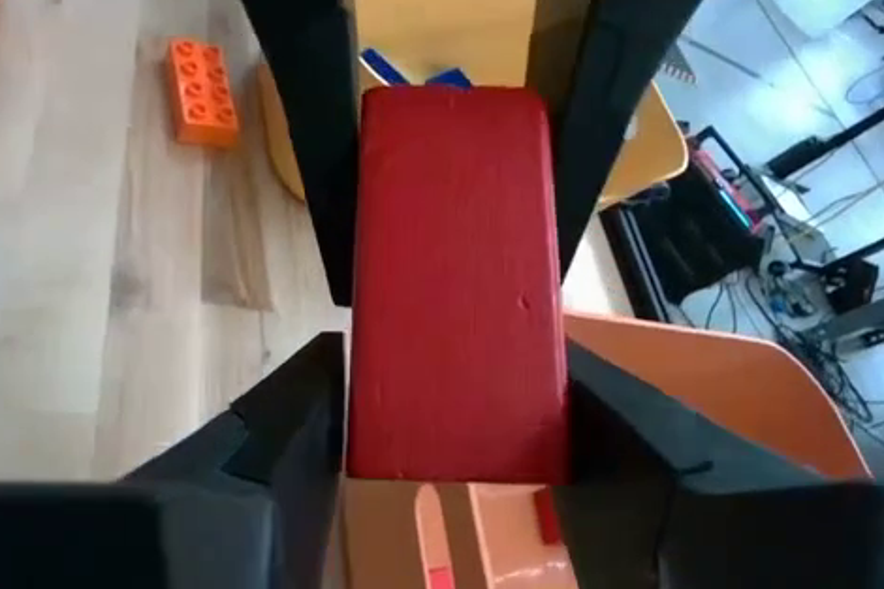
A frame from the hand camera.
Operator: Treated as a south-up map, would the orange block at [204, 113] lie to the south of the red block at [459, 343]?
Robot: yes
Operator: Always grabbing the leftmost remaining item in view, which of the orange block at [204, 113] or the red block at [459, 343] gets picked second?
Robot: the red block
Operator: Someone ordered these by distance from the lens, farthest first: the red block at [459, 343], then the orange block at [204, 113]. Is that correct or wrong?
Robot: wrong
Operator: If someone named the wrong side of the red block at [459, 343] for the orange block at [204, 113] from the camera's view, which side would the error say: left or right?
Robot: right
